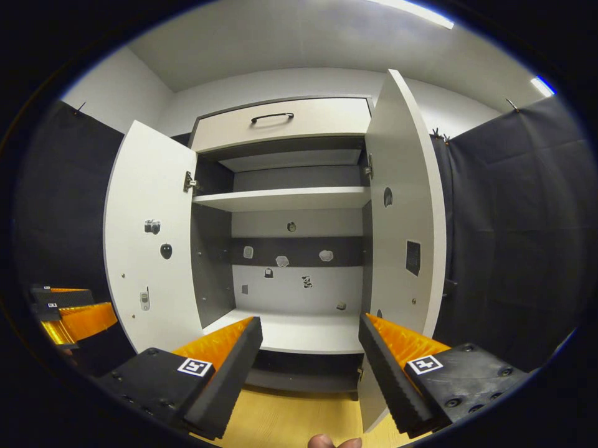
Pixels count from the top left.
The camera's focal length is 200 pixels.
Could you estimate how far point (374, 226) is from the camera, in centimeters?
41.3
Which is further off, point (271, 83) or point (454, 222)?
point (271, 83)
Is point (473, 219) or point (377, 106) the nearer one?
point (377, 106)
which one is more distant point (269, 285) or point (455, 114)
point (455, 114)
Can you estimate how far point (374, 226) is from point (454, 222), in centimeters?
84.1
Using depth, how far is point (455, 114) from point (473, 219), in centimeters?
141.4
